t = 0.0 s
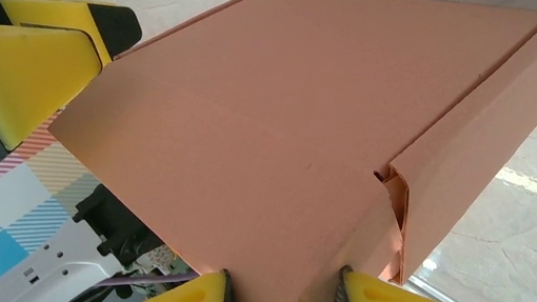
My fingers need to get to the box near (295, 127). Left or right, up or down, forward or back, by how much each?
right by 0.003 metres; up by 0.022 metres; forward by 0.041 metres
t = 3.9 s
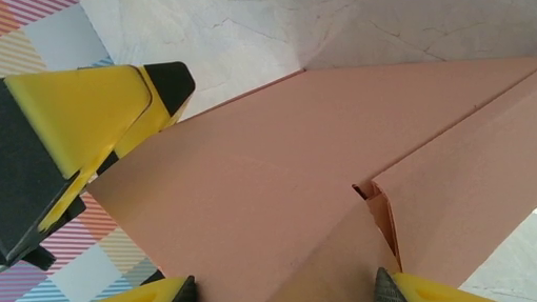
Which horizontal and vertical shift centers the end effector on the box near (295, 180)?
right by 0.003 metres; up by 0.012 metres
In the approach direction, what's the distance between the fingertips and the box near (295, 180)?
0.029 metres
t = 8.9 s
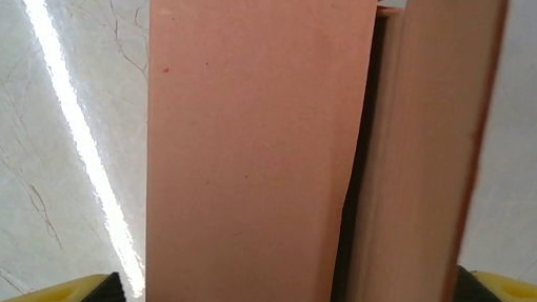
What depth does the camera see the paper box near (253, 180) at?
0.078 metres
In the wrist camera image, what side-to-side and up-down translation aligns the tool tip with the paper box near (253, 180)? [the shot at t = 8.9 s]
left by 0.006 metres; up by 0.031 metres
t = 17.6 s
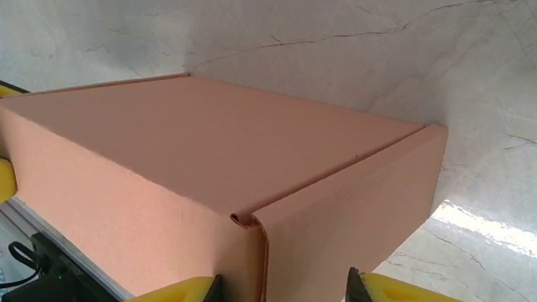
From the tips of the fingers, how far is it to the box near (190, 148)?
0.055 metres
